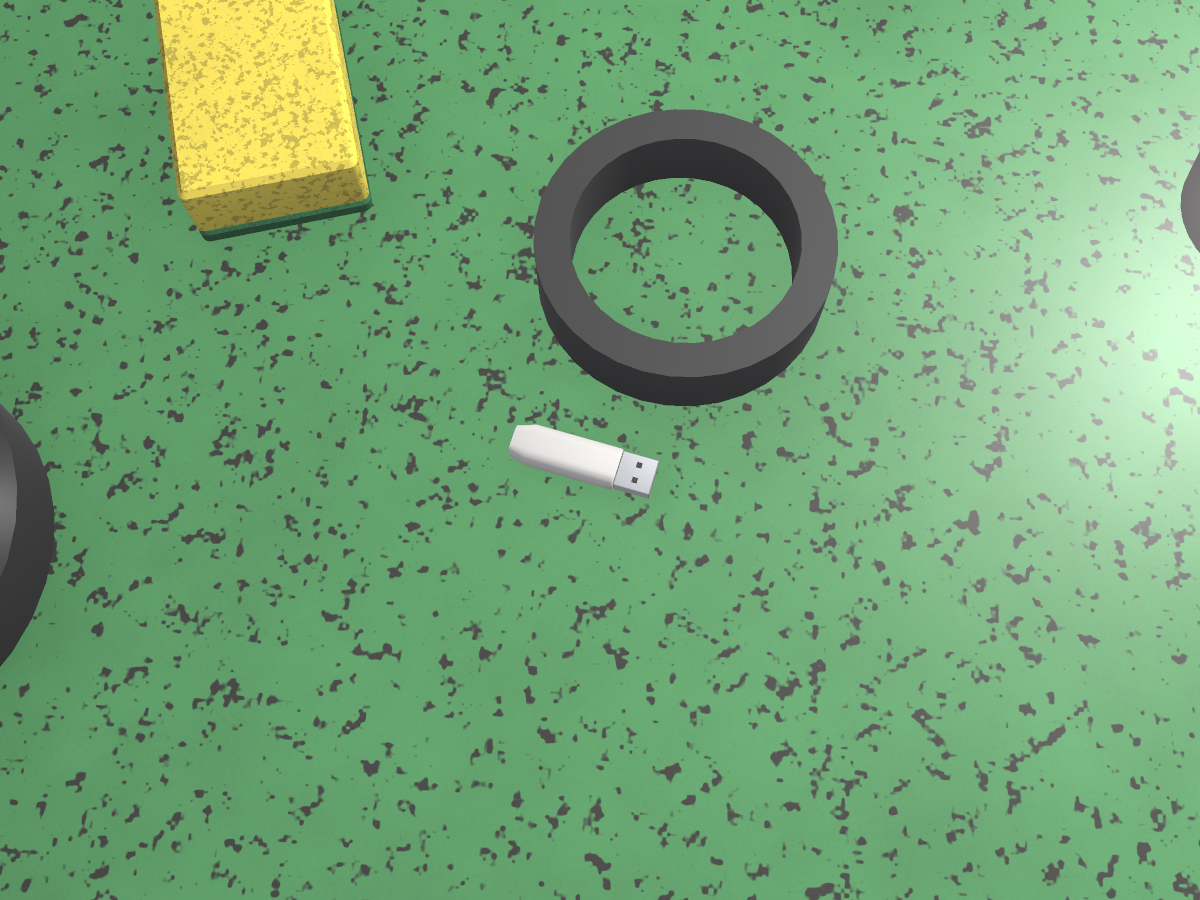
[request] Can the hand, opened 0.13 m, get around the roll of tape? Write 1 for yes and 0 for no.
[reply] 1
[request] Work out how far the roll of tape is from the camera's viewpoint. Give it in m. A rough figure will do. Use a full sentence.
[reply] The estimated depth of the roll of tape from the camera is 0.44 m.
